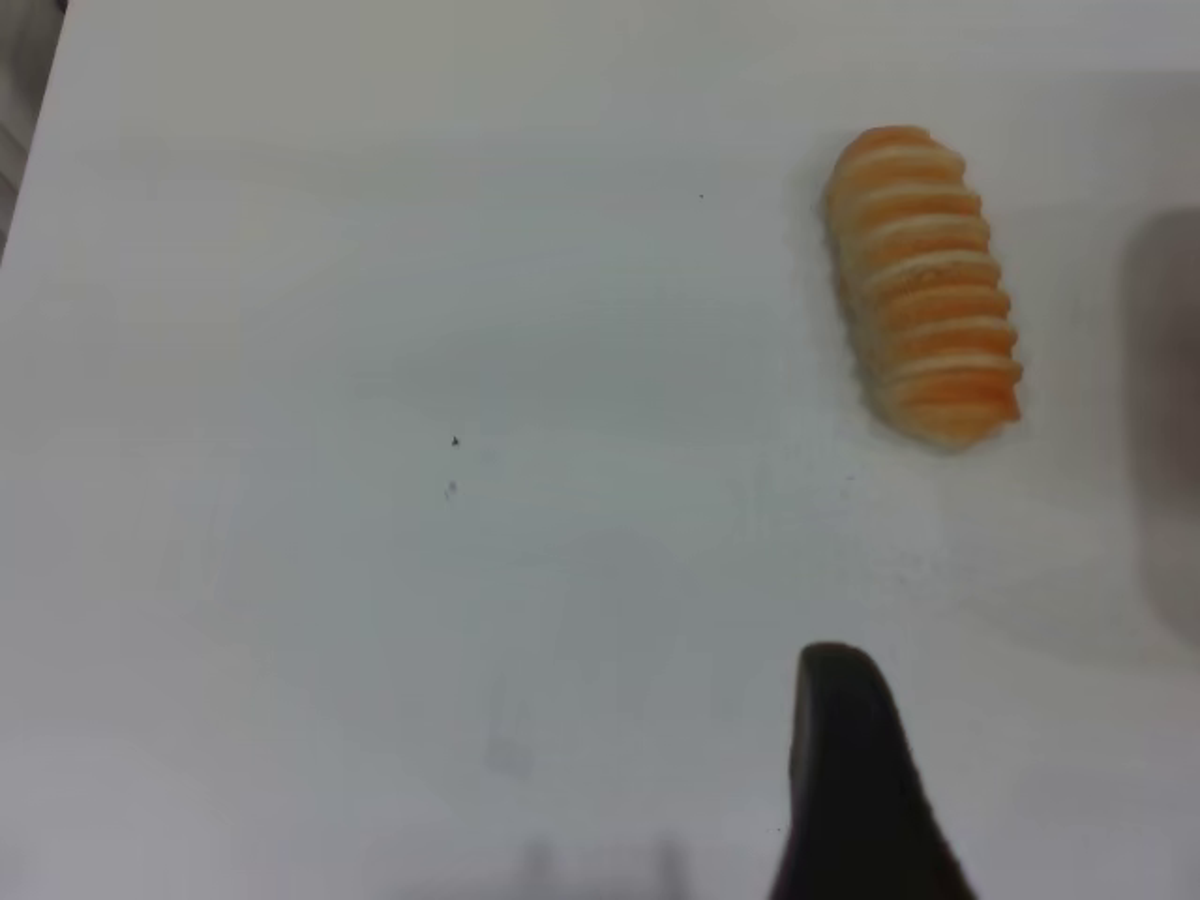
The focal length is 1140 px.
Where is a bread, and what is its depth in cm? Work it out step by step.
Location: (919, 270)
Edge pixels: (887, 127), (959, 447)
Span in the image = √((959 − 887)² + (447 − 127)²) = 328 px
Physical span ≈ 14.8 cm
Depth = focal length × physical span / span in the image = 1140 × 14.8 / 328 = 51.4 cm
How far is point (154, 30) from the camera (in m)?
0.557
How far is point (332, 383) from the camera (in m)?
0.494
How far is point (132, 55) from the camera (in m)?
0.552
